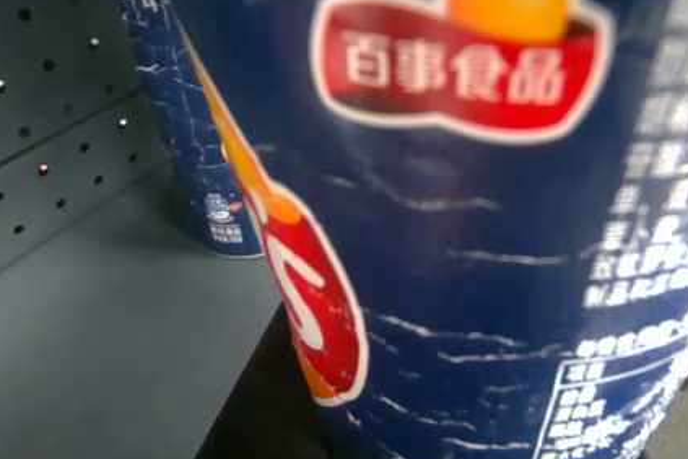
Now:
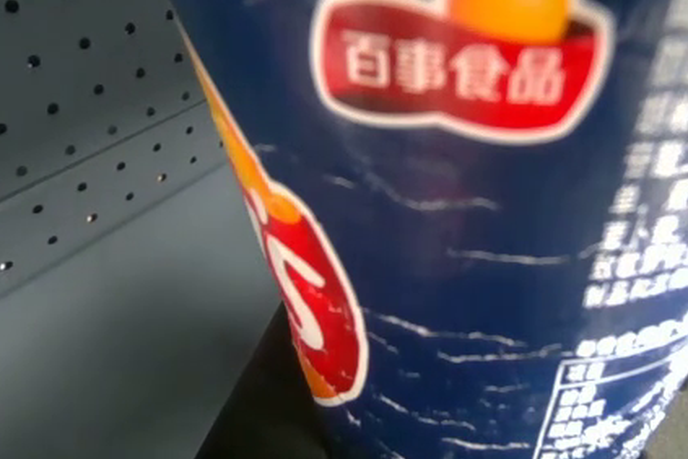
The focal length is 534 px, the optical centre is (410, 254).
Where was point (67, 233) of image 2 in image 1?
[34, 221]
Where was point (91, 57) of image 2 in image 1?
[37, 30]
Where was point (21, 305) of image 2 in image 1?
out of view
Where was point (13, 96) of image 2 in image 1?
out of view
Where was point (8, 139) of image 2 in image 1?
out of view
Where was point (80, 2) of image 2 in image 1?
out of view
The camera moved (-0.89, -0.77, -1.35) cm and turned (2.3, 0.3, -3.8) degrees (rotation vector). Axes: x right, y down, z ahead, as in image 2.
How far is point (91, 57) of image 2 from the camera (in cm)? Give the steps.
In image 1: (37, 30)
Lens distortion: small
Corrected for the turn = (37, 30) rotated by (-2.3, -0.3, 3.8) degrees = (54, 30)
Shift in x = 54 - 91 = -37 px
Pixels from centre = 54 - 410 = -356 px
Depth = (focal length * move right - pixels from centre * move ahead) / shift = (534 * (-0.89) - (-356) * (-1.35)) / (-37) = (-475.26 - 480.6) / (-37) = -955.86 / (-37) = 25.8 cm
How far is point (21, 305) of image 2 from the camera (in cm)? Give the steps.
In image 1: out of view, so can't triangulate
Depth ≈ 26.3 cm
